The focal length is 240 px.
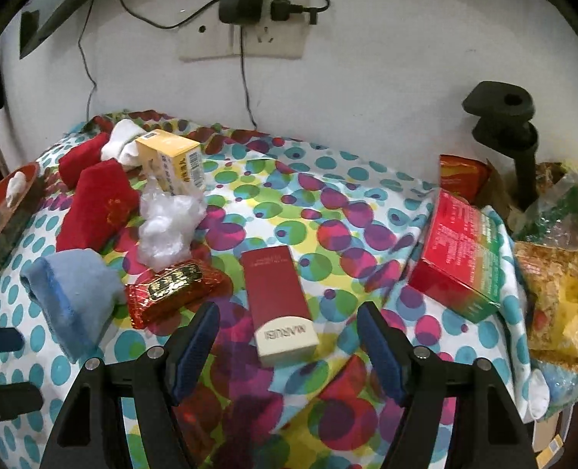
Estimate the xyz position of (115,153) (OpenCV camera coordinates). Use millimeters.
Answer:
(-203, -97, 211)

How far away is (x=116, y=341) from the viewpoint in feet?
0.357

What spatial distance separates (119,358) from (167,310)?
0.159ft

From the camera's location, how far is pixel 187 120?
1.003 feet

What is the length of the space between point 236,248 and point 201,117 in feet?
0.794

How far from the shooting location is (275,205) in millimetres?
203

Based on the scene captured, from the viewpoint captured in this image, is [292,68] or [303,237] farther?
[292,68]

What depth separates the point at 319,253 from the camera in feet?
0.558

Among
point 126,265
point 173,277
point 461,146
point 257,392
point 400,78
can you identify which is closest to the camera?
point 257,392

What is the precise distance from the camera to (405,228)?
0.189 m

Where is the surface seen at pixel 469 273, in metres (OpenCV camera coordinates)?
(0.125, 0.026, 0.127)

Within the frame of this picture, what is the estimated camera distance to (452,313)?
5.39 inches

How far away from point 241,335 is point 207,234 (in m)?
0.085

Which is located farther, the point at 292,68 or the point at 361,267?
the point at 292,68

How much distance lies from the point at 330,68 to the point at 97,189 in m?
0.256

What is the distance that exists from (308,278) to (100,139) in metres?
0.311

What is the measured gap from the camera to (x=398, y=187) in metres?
0.236

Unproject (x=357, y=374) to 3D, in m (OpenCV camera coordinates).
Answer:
(0.038, 0.077, 0.111)

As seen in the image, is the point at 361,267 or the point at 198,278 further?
the point at 361,267

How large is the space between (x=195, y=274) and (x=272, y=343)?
0.064m

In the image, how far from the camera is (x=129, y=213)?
0.176m

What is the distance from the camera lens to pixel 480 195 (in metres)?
0.220

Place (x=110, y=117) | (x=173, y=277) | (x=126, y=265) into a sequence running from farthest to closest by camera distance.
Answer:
(x=110, y=117) > (x=126, y=265) > (x=173, y=277)
